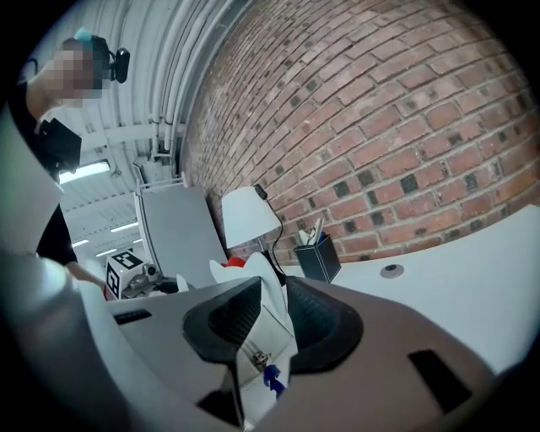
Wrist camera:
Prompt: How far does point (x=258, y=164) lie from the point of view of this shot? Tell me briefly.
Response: Point (x=258, y=164) lies at roughly 576 mm from the camera.

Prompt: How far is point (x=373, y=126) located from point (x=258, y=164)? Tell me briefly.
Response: In the real scene, point (x=373, y=126) and point (x=258, y=164) are separated by 470 mm, point to point.

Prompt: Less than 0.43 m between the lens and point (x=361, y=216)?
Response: yep

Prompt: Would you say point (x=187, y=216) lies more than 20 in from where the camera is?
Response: yep

